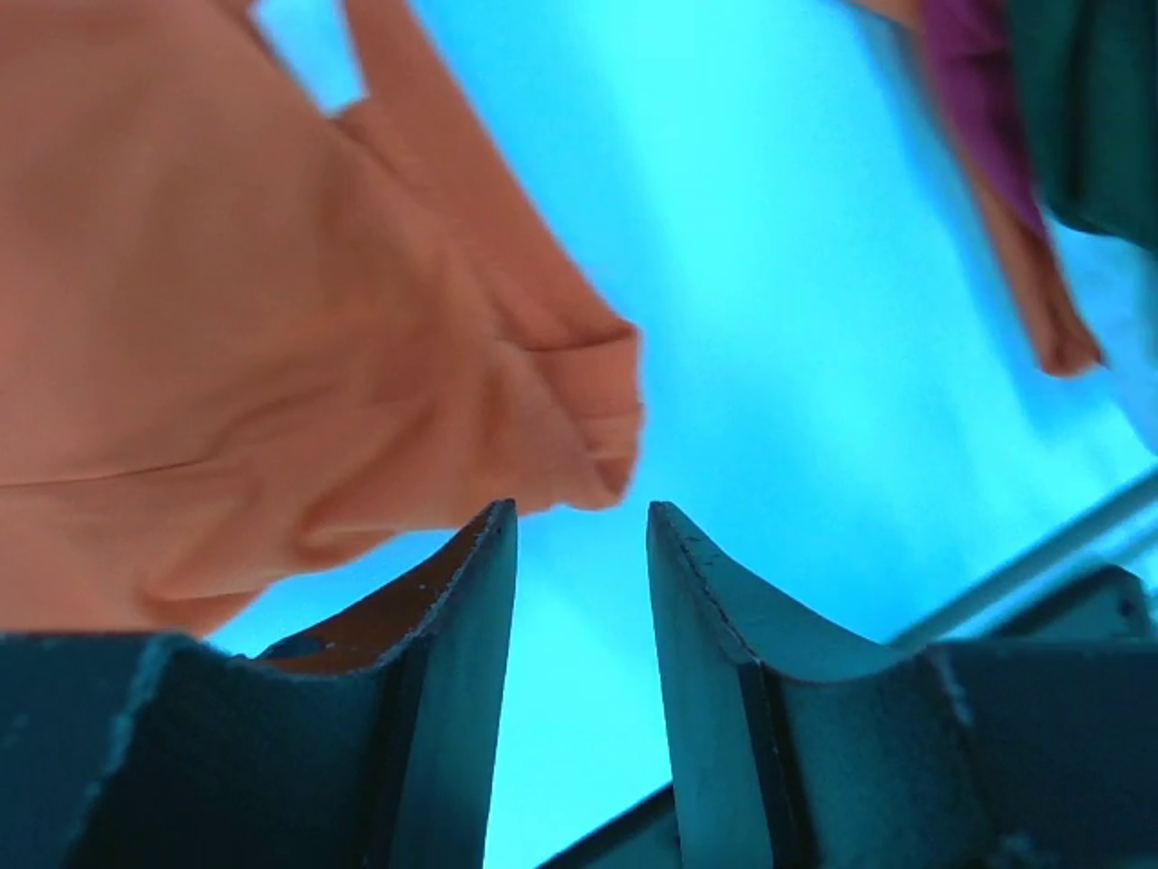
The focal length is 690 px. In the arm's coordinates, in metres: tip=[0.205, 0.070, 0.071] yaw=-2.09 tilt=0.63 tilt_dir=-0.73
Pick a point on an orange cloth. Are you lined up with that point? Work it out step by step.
Orange cloth: pixel (299, 335)
Where the gripper would land if it went straight down: (560, 438)
Gap right in the picture ≈ -0.072 m
Gap up in the picture ≈ 0.034 m
Picture right, in the arm's axes = (cos(yaw), sin(yaw)) = (cos(-2.09), sin(-2.09)) = (-0.496, -0.868)
Picture up, in the arm's axes = (-sin(yaw), cos(yaw)) = (0.868, -0.496)
Move = gap right * picture right + gap up * picture up = -0.072 * (-0.496, -0.868) + 0.034 * (0.868, -0.496) = (0.065, 0.046) m
Target = tip + move = (0.205, 0.070) + (0.065, 0.046) = (0.270, 0.116) m
Distance to move = sqrt(0.065^2 + 0.046^2) = 0.080 m
Lined up (within 0.02 m)? 0.080 >= 0.02, so no
